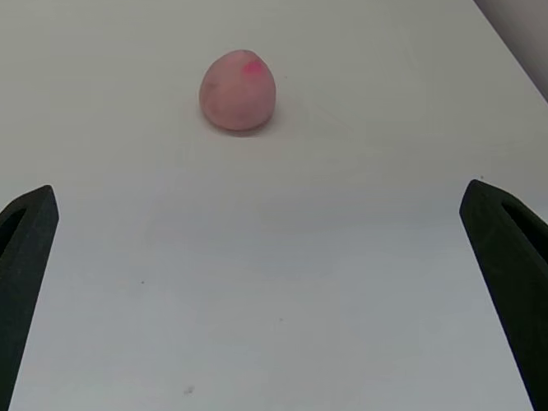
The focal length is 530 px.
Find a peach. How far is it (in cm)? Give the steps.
Position in the image: (238, 91)
Endpoints: (237, 50), (237, 135)
Size in pixels = 135 - 50 = 85 px
Physical size ~ 6.5 cm
Distance = focal length * physical size / size in pixels = 530 * 6.5 / 85 = 40.5 cm
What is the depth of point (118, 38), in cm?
52.2
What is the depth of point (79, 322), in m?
0.293
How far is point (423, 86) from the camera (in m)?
0.445
